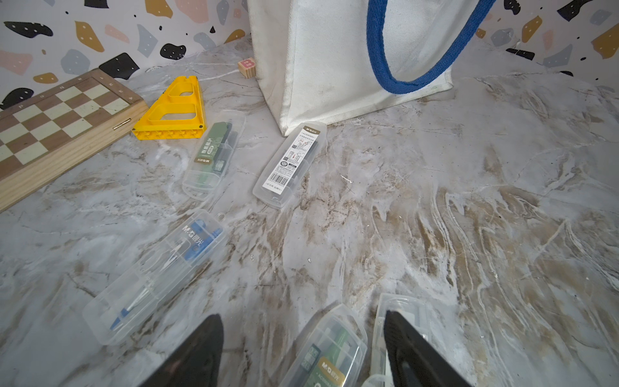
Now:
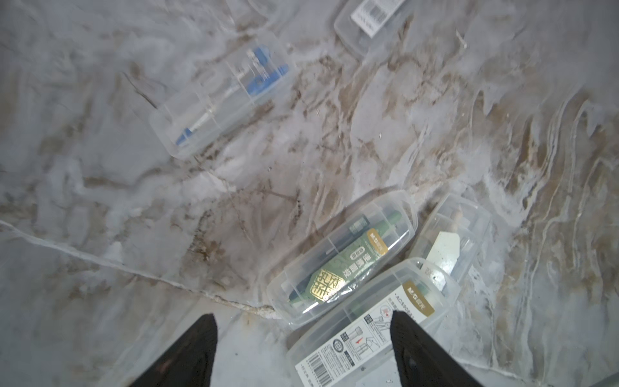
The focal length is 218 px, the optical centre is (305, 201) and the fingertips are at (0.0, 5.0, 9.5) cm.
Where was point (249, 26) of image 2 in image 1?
[188, 208]
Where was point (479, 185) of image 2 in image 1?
[406, 277]
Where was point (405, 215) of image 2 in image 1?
[352, 332]
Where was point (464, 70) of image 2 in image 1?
[356, 196]
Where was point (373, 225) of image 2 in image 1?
[324, 353]
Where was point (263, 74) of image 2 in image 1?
[198, 241]
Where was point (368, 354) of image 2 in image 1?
out of view
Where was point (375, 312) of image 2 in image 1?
out of view
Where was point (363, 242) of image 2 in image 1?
[317, 377]
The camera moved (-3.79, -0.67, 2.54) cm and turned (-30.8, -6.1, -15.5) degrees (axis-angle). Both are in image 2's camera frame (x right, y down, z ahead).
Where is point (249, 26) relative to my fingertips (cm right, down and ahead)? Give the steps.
Same point in image 1: (188, 208)
Lens distortion: small
With the camera's turn undone = (188, 208) rotated by (30.8, 6.1, 15.5) degrees = (219, 50)
Parallax in x = 219 - 249 = -30 px
Pixels from centre = 219 - 305 = -86 px
Depth = (focal length * move right - pixels from centre * move ahead) / parallax = (218 * (-3.79) - (-86) * 2.54) / (-30) = (-826.22 - (-218.44)) / (-30) = -607.78 / (-30) = 20.3 cm
Right of the camera ≈ -5.2 cm
Down from the camera ≈ -15.3 cm
From the fingertips = (right, down, depth) - fingertips = (-5.2, -15.3, 20.3) - (0.0, 5.0, 9.5) = (-5.2, -20.3, 10.8) cm
Is that point where the fingertips would close? no
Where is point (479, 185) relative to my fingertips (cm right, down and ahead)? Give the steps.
Same point in image 1: (406, 277)
Lens distortion: small
With the camera's turn undone = (406, 277) rotated by (30.8, 6.1, 15.5) degrees = (419, 185)
Parallax in x = 419 - 479 = -60 px
Pixels from centre = 419 - 305 = 114 px
Depth = (focal length * move right - pixels from centre * move ahead) / parallax = (218 * (-3.79) - 114 * 2.54) / (-60) = (-826.22 - 289.56) / (-60) = -1115.78 / (-60) = 18.6 cm
Right of the camera = (x - centre x) * depth / focal length = (479 - 305) * 18.6 / 218 = 14.8 cm
Down from the camera = (y - centre y) * depth / focal length = (185 - 201) * 18.6 / 218 = -1.4 cm
From the fingertips = (right, down, depth) - fingertips = (14.8, -1.4, 18.6) - (0.0, 5.0, 9.5) = (14.8, -6.4, 9.1) cm
Is that point where the fingertips would close? no
